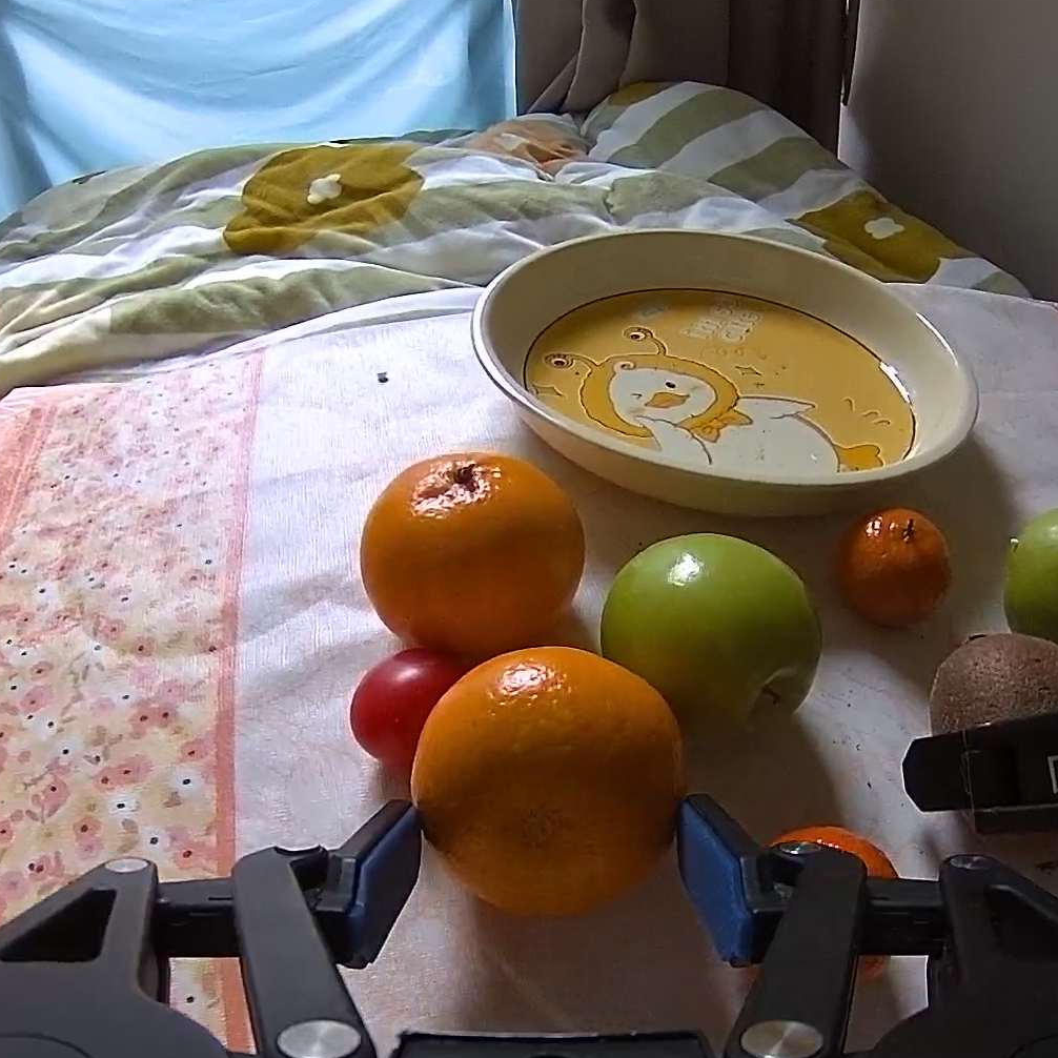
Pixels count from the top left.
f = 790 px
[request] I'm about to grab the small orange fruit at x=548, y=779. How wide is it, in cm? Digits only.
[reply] 5.2
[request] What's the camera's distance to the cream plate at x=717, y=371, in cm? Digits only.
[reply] 31.4
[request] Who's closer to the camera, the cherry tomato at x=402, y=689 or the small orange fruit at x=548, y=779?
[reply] small orange fruit
